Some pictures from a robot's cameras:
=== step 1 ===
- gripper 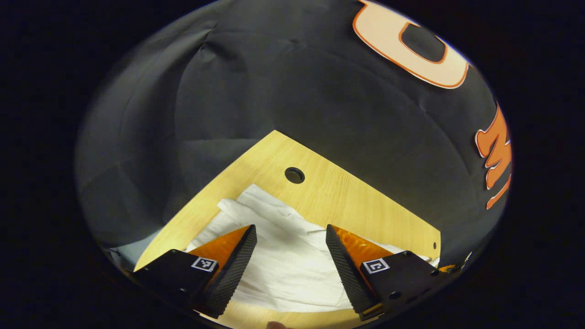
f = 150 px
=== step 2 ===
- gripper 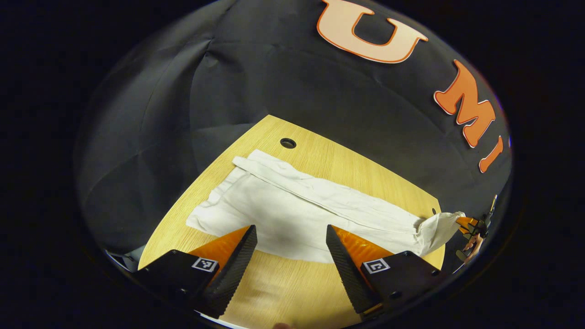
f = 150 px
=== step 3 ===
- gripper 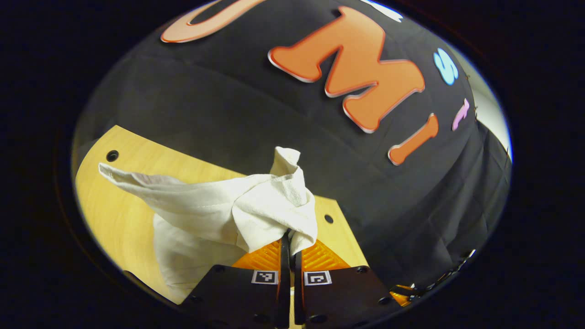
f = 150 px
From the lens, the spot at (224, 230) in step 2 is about 23 centimetres away.
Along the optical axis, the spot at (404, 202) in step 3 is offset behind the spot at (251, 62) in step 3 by 32 centimetres.
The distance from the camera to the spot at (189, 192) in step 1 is 53 centimetres.
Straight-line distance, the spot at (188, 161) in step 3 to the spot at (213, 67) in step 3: 25 centimetres.
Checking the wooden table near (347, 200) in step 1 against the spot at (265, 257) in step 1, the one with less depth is the spot at (265, 257) in step 1.
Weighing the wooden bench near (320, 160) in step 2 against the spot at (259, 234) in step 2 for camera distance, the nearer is the spot at (259, 234) in step 2.
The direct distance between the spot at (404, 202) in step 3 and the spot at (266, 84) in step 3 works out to 68 centimetres.
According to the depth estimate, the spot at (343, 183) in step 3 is 39 centimetres from the camera.
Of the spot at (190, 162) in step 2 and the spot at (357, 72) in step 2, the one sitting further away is the spot at (190, 162) in step 2.
